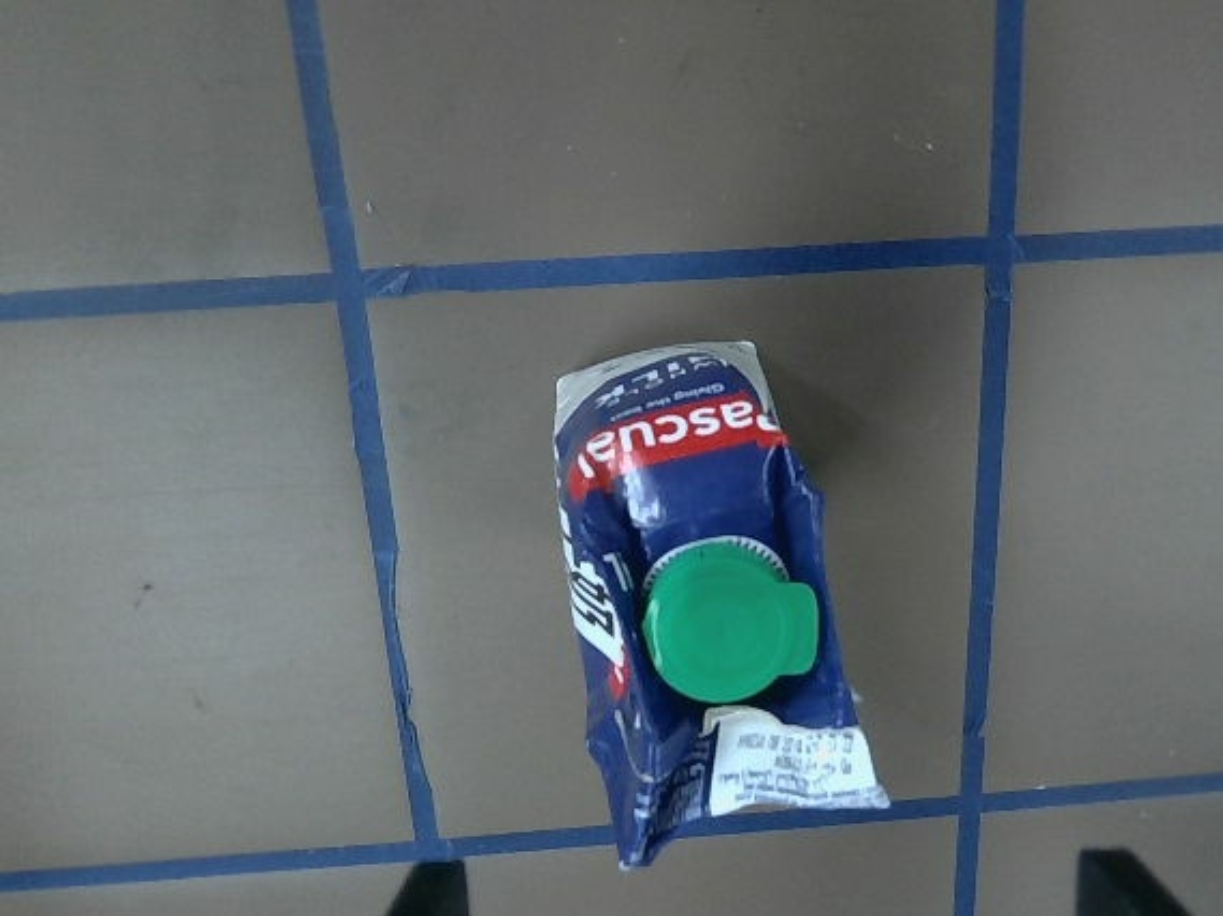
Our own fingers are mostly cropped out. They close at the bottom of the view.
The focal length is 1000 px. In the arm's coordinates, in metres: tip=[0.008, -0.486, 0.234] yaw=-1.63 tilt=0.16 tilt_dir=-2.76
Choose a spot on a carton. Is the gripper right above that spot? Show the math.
Carton: pixel (701, 648)
Spot straight below the gripper: (732, 733)
Gap right in the image ≈ -0.006 m
Gap up in the image ≈ 0.021 m
Image right, in the arm's axes = (cos(yaw), sin(yaw)) = (cos(-1.63), sin(-1.63)) = (-0.059, -0.998)
Image up, in the arm's axes = (-sin(yaw), cos(yaw)) = (0.998, -0.059)
Move = gap right · image right + gap up · image up = -0.006 · (-0.059, -0.998) + 0.021 · (0.998, -0.059) = (0.021, 0.005) m
New position = tip + move = (0.008, -0.486) + (0.021, 0.005) = (0.029, -0.481) m
Distance to move = √(0.021² + 0.005²) = 0.022 m
Lined up (within 0.02 m)? 0.022 ≥ 0.02, so no
